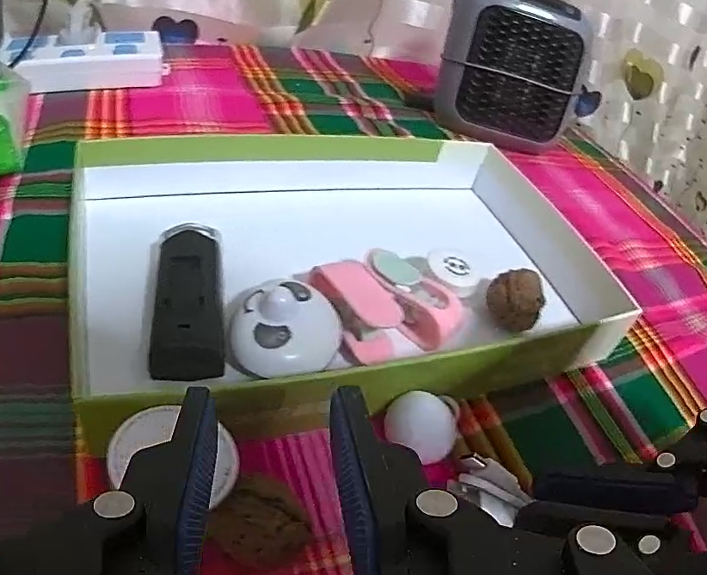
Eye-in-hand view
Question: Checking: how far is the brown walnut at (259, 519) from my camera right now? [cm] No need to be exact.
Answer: 13

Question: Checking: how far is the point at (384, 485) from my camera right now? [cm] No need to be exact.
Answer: 9

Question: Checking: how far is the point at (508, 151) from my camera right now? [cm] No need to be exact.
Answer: 43

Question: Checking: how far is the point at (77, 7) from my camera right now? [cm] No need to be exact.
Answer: 35

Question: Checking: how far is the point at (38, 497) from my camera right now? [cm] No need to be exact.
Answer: 13

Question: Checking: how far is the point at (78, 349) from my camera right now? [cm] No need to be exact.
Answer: 14

